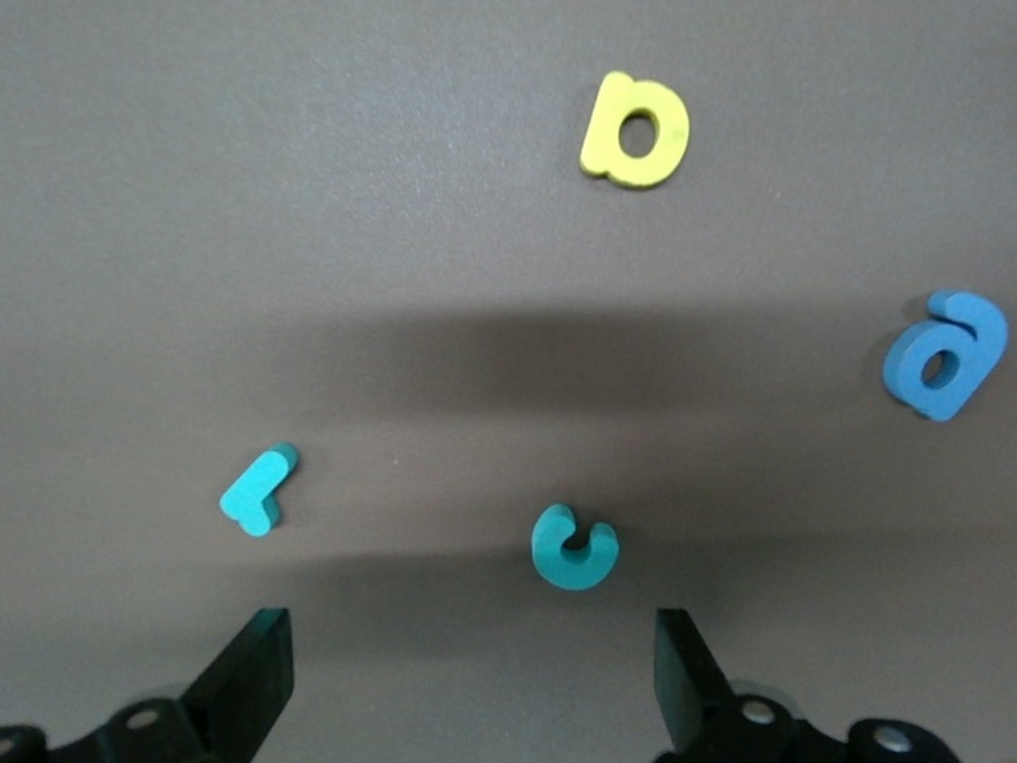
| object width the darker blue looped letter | 3.4 centimetres |
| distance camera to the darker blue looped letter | 17.2 centimetres |
